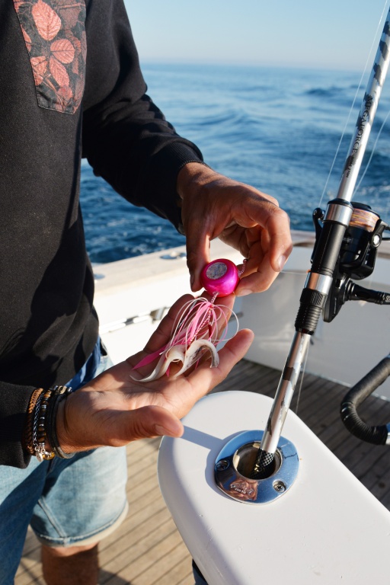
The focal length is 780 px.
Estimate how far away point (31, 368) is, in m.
0.791
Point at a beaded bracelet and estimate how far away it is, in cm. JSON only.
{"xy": [44, 423], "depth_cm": 66.6}
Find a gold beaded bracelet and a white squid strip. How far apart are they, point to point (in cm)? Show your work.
Gold beaded bracelet: pixel (41, 427), depth ≈ 66.5 cm
White squid strip: pixel (183, 358), depth ≈ 76.1 cm
Offset in the image plane ≈ 13.0 cm
Depth offset = 76.1 − 66.5 = 9.6 cm
Straight-line distance = √(offset in the image plane² + depth offset²) = √(13.0² + 9.6²) = 16.2 cm
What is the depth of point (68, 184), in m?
0.789
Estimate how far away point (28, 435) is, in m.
0.664
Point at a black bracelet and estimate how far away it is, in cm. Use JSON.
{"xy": [52, 420], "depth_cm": 66.3}
